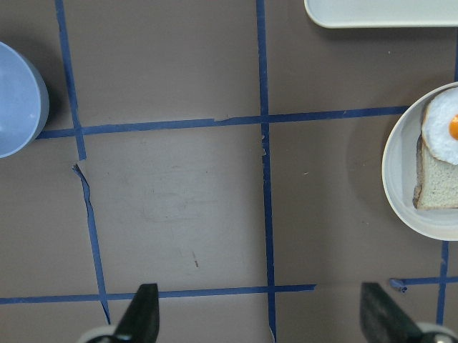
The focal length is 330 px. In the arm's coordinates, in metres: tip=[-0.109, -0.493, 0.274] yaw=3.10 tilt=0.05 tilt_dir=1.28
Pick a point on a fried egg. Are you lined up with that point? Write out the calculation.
Fried egg: at (439, 128)
Where the gripper would land: (244, 182)
Gap right in the picture: about 0.233 m
Gap up in the picture: about 0.067 m
Picture right, in the arm's axes = (cos(yaw), sin(yaw)) = (cos(3.10), sin(3.10)) = (-0.999, 0.042)
Picture up, in the arm's axes = (-sin(yaw), cos(yaw)) = (-0.042, -0.999)
Move = gap right * picture right + gap up * picture up = 0.233 * (-0.999, 0.042) + 0.067 * (-0.042, -0.999) = (-0.236, -0.057) m
Target = tip + move = (-0.109, -0.493) + (-0.236, -0.057) = (-0.345, -0.550) m
Length of the move = sqrt((-0.236)^2 + (-0.057)^2) = 0.243 m
Lined up (within 0.02 m)? 0.243 >= 0.02, so no
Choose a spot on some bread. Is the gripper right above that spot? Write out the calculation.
Bread: at (436, 189)
Where the gripper would land: (244, 182)
Gap right in the picture: about 0.243 m
Gap up in the picture: about -0.010 m
Picture right, in the arm's axes = (cos(yaw), sin(yaw)) = (cos(3.10), sin(3.10)) = (-0.999, 0.042)
Picture up, in the arm's axes = (-sin(yaw), cos(yaw)) = (-0.042, -0.999)
Move = gap right * picture right + gap up * picture up = 0.243 * (-0.999, 0.042) + (-0.010) * (-0.042, -0.999) = (-0.242, 0.020) m
Target = tip + move = (-0.109, -0.493) + (-0.242, 0.020) = (-0.351, -0.473) m
Length of the move = sqrt((-0.242)^2 + 0.020^2) = 0.243 m
Lined up (within 0.02 m)? 0.243 >= 0.02, so no
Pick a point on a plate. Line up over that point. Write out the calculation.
Plate: at (438, 224)
Where the gripper would land: (244, 182)
Gap right in the picture: about 0.256 m
Gap up in the picture: about -0.059 m
Picture right, in the arm's axes = (cos(yaw), sin(yaw)) = (cos(3.10), sin(3.10)) = (-0.999, 0.042)
Picture up, in the arm's axes = (-sin(yaw), cos(yaw)) = (-0.042, -0.999)
Move = gap right * picture right + gap up * picture up = 0.256 * (-0.999, 0.042) + (-0.059) * (-0.042, -0.999) = (-0.253, 0.070) m
Target = tip + move = (-0.109, -0.493) + (-0.253, 0.070) = (-0.362, -0.423) m
Length of the move = sqrt((-0.253)^2 + 0.070^2) = 0.263 m
Lined up to begin with (within 0.02 m)? 0.263 >= 0.02, so no
